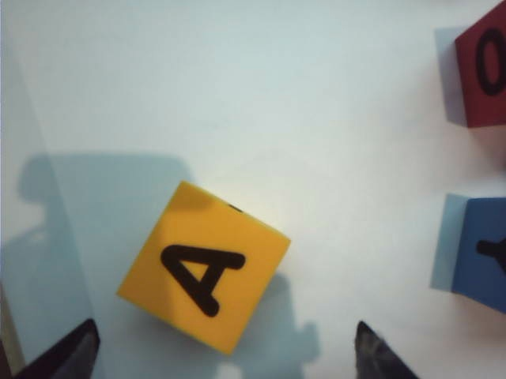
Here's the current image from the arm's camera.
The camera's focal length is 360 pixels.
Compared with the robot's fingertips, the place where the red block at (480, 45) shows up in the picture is higher.
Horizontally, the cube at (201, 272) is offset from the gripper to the left.
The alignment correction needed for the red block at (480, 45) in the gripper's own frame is 4.5 in right and 2.2 in up.
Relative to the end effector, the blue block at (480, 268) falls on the right.
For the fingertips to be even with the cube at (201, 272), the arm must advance 1.5 in.
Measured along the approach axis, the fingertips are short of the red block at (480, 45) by 4.9 in.
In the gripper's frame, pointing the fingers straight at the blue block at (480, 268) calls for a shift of 4.4 in right and 1.4 in down.
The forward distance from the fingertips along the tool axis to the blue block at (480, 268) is 2.6 in.
